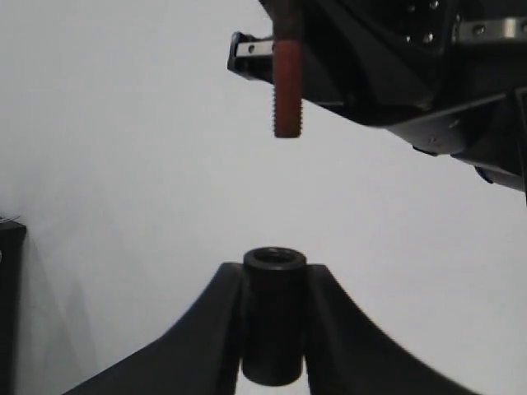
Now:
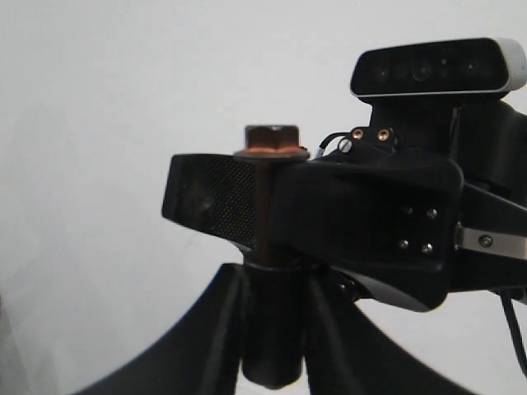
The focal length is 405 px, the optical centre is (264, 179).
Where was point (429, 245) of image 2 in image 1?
moved
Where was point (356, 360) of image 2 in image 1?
on the gripper
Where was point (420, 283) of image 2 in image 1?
moved
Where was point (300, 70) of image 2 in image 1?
out of view
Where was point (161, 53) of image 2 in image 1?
out of view
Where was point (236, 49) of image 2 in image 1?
out of view
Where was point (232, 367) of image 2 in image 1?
on the gripper
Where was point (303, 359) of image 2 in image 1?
on the gripper
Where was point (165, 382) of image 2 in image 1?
on the gripper
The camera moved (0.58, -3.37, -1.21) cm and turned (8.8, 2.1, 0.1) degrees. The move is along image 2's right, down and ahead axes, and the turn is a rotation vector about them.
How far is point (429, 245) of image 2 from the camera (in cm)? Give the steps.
In image 1: it moved, so can't triangulate
Depth: about 12.9 cm
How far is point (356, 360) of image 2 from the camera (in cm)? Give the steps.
In image 1: it moves with the camera, so can't triangulate
Depth: about 7.0 cm
